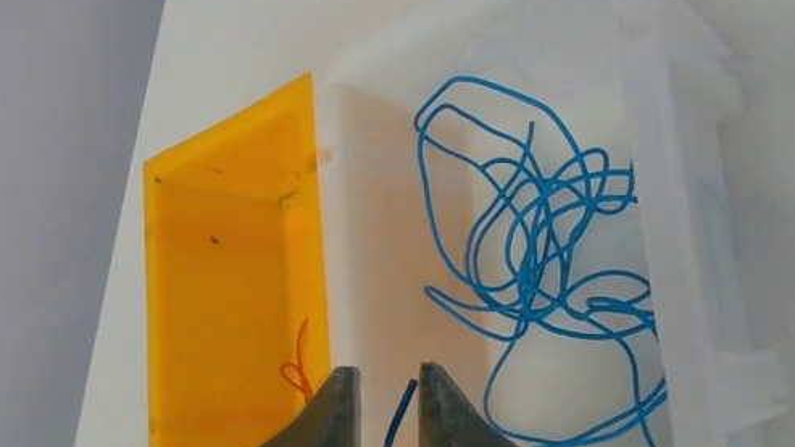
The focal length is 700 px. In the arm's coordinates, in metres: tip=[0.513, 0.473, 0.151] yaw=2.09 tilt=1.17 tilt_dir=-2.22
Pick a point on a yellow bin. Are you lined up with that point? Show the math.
Yellow bin: at (239, 355)
Going straight down, the gripper lands at: (635, 378)
Gap right in the image ~ -0.183 m
Gap up in the image ~ 0.011 m
Image right, in the arm's axes = (cos(yaw), sin(yaw)) = (cos(2.09), sin(2.09)) = (-0.496, 0.868)
Image up, in the arm's axes = (-sin(yaw), cos(yaw)) = (-0.868, -0.496)
Move = gap right * image right + gap up * image up = -0.183 * (-0.496, 0.868) + 0.011 * (-0.868, -0.496) = (0.081, -0.164) m
New position = tip + move = (0.513, 0.473) + (0.081, -0.164) = (0.594, 0.309) m
Distance to move = sqrt(0.081**2 + (-0.164)**2) = 0.183 m
Lined up (within 0.02 m)? 0.183 >= 0.02, so no
